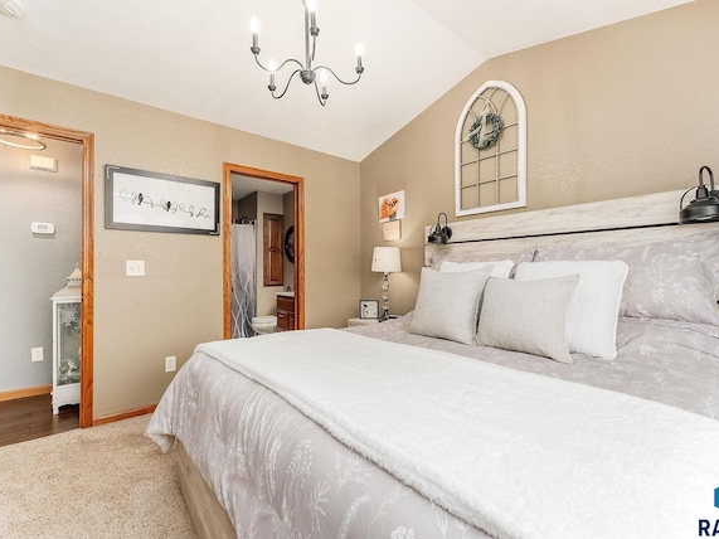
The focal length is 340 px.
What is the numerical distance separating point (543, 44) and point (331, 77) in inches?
61.7

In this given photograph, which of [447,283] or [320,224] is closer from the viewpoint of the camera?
[447,283]

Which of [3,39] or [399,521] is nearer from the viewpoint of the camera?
[399,521]

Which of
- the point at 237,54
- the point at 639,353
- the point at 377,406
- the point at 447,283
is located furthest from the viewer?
the point at 237,54

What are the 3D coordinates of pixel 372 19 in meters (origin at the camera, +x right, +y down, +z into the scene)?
(0.08, -1.68, 2.31)

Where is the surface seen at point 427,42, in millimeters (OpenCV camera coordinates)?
(502, -1693, 2558)

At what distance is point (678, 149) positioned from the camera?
1.95 m

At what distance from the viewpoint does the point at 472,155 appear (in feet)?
9.57

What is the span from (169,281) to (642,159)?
339cm

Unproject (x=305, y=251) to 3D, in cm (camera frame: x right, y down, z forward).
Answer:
(-58, -19, 359)

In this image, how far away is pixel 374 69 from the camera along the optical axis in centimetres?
274

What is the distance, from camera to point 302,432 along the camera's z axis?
828mm

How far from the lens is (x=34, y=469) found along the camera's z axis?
188cm

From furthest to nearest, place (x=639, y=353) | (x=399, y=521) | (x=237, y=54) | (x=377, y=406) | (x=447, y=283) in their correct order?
(x=237, y=54) → (x=447, y=283) → (x=639, y=353) → (x=377, y=406) → (x=399, y=521)

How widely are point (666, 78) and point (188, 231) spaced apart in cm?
339

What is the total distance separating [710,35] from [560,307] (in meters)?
1.78

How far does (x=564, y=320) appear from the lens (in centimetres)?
143

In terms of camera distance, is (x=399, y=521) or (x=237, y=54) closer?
(x=399, y=521)

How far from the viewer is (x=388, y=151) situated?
3.71 m

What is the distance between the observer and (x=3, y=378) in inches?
115

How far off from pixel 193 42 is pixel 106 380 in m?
2.46

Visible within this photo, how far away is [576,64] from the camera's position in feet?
7.62

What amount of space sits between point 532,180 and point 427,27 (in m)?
1.32
